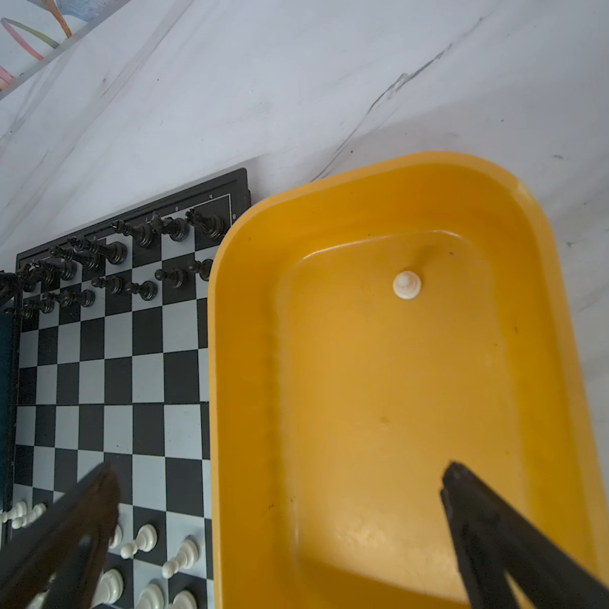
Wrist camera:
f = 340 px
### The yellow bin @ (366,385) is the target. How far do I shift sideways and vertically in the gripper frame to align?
right: 5.7 centimeters and down: 5.8 centimeters

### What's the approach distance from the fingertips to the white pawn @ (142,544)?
approx. 8.1 centimeters

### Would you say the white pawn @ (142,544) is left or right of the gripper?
left

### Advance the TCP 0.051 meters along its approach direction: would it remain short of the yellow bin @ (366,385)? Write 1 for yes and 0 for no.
1

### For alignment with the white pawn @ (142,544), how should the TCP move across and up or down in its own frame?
left: 9.4 centimeters and down: 17.7 centimeters

